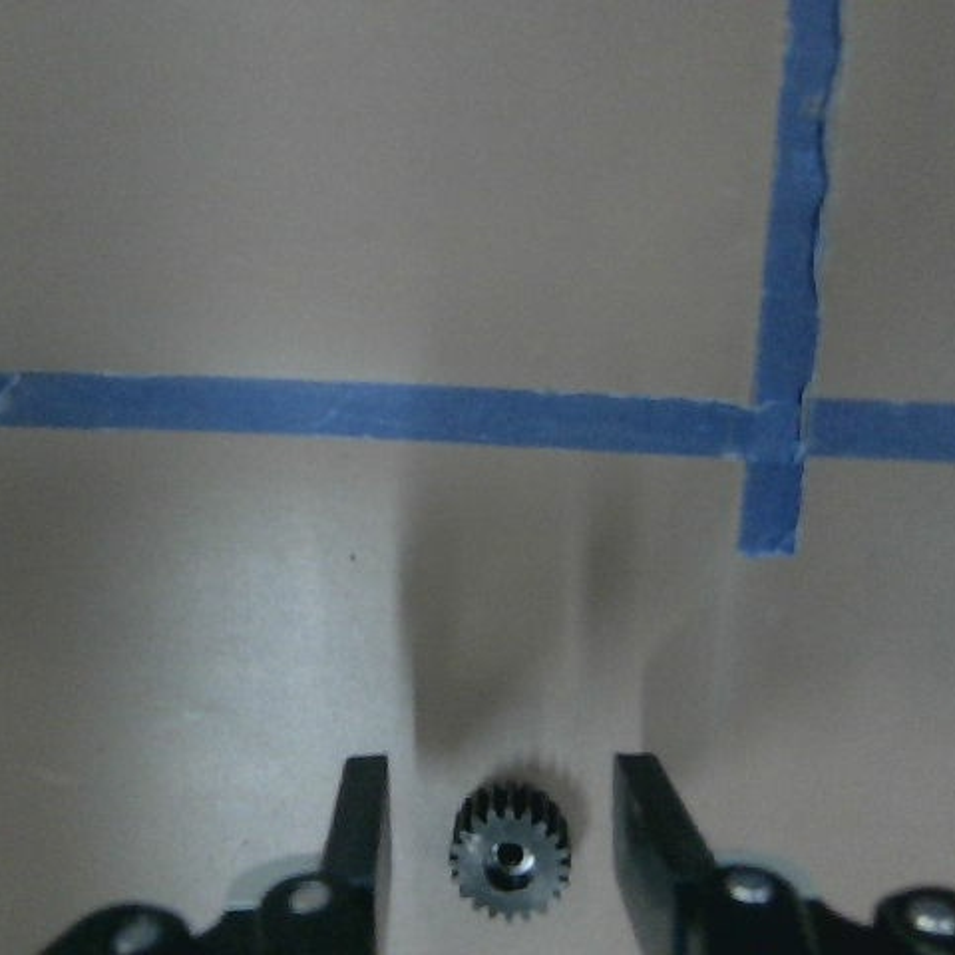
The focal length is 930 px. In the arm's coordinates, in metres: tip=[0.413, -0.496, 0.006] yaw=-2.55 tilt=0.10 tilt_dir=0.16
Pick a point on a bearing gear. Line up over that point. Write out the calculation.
Bearing gear: pixel (510, 850)
Spot straight below the gripper: (500, 792)
Offset right in the image ≈ 0.002 m
Offset up in the image ≈ -0.012 m
Image right, in the arm's axes = (cos(yaw), sin(yaw)) = (cos(-2.55), sin(-2.55)) = (-0.830, -0.558)
Image up, in the arm's axes = (-sin(yaw), cos(yaw)) = (0.558, -0.830)
Move = offset right × image right + offset up × image up = 0.002 × (-0.830, -0.558) + (-0.012) × (0.558, -0.830) = (-0.008, 0.009) m
New position = tip + move = (0.413, -0.496) + (-0.008, 0.009) = (0.405, -0.487) m
Distance to move = √((-0.008)² + 0.009²) = 0.012 m
Lined up before moving (within 0.02 m)? 0.012 < 0.02, so yes
